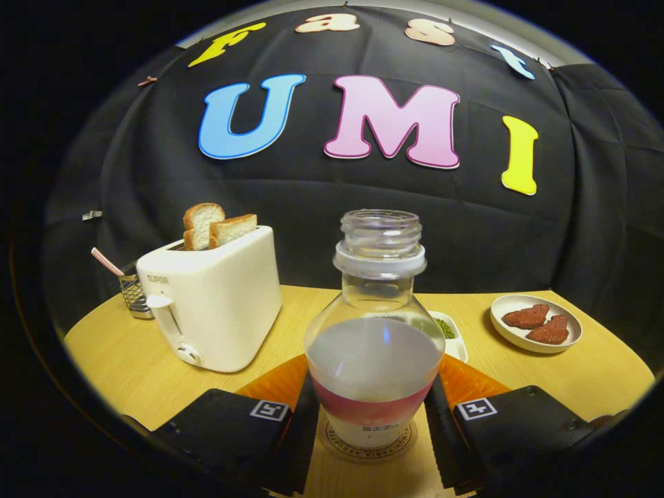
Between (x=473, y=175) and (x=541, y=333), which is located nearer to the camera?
(x=541, y=333)

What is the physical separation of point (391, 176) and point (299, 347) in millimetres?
454

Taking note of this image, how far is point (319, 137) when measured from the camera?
1.583ft

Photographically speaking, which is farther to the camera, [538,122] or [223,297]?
[538,122]

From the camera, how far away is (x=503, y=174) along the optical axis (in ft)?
1.560

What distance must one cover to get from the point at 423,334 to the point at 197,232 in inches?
11.60

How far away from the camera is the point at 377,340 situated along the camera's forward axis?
77 mm

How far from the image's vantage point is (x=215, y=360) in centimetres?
20.4

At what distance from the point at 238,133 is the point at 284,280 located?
18.15 inches

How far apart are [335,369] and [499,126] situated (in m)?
0.759

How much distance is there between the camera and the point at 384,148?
48.2 centimetres

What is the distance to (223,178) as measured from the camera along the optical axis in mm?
512

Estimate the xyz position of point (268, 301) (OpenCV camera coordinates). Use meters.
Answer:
(-0.099, 0.090, 0.330)

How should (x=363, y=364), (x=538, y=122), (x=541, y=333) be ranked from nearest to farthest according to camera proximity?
(x=363, y=364)
(x=541, y=333)
(x=538, y=122)

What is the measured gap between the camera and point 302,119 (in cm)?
46.9

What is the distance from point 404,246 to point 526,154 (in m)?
0.757

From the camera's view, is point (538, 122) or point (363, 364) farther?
point (538, 122)

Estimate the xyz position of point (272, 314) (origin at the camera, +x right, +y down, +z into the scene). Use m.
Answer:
(-0.098, 0.115, 0.337)

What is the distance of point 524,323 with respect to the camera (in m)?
0.259

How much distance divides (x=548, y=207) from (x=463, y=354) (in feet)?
2.268

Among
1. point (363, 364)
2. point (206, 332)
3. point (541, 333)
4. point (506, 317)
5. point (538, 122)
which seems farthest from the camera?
point (538, 122)

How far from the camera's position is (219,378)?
0.676 feet

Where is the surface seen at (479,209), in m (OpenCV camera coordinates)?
(0.391, -0.128, 0.509)
